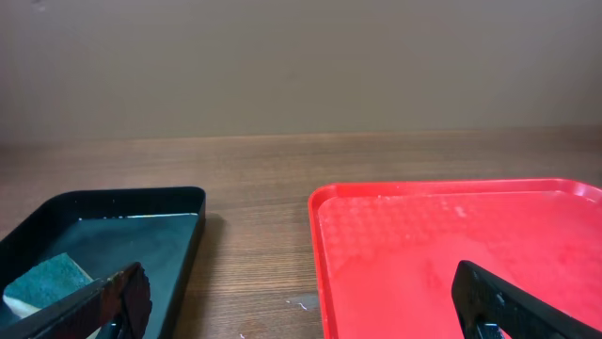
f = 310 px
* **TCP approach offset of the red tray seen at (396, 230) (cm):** 22.5
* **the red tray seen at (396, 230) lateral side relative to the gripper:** right
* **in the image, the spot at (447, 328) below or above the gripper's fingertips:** below
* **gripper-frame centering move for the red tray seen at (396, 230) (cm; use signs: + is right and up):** [11.3, -15.2]
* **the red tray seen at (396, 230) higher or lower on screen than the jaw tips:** higher
